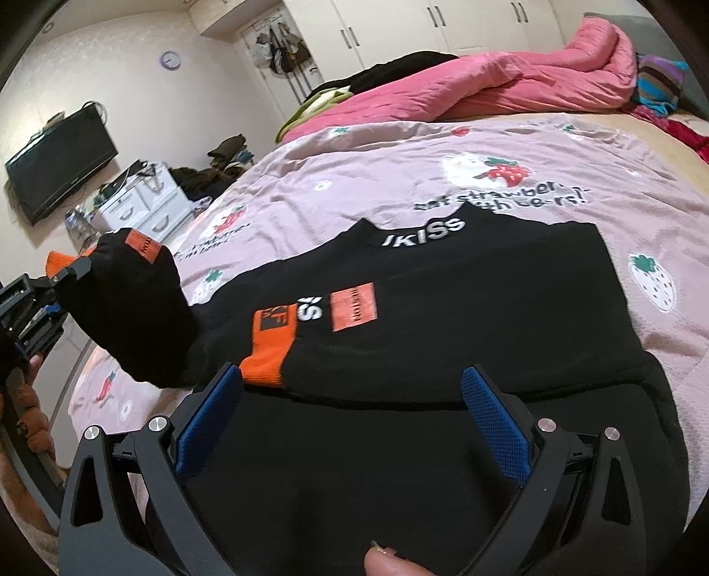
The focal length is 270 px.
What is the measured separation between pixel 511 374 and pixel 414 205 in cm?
26.7

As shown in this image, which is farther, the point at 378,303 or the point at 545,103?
the point at 545,103

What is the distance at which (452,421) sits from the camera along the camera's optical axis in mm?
143

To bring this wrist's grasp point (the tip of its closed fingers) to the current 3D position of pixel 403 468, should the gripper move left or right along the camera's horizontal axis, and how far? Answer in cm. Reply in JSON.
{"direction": "right", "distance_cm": 2.8}

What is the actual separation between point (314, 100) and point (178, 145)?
1473 mm

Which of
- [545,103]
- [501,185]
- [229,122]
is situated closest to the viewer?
[501,185]

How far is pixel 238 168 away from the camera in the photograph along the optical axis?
73.91 inches

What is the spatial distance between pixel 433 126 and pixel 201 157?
2.162 meters

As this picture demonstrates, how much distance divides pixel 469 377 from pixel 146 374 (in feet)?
0.963

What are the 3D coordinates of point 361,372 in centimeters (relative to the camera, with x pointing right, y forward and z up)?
(0.6, 18.9, -5.8)

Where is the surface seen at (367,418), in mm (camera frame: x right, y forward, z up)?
(9, 164, -83)

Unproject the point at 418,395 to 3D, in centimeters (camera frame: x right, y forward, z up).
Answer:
(4.2, 16.2, -6.7)

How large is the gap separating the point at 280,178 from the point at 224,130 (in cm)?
228.0

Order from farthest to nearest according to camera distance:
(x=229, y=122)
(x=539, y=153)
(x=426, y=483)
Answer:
1. (x=229, y=122)
2. (x=539, y=153)
3. (x=426, y=483)

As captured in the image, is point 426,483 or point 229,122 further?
point 229,122

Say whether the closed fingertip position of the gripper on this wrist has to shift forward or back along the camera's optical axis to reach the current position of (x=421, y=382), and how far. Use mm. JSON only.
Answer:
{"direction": "forward", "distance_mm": 38}

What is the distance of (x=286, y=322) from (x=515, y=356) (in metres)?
0.200

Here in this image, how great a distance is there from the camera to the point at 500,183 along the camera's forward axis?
0.322 meters

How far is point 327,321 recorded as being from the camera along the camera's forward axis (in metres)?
0.243

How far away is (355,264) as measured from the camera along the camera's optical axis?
0.957ft

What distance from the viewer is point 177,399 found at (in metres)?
0.234

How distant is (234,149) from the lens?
1929 millimetres

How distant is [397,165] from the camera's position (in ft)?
1.526

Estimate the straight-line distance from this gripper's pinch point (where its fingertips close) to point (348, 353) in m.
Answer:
0.079

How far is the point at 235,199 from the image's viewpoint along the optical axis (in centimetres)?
67.9

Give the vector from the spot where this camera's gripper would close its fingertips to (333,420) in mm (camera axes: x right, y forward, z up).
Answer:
(-14, 42, -52)

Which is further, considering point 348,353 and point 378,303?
point 378,303
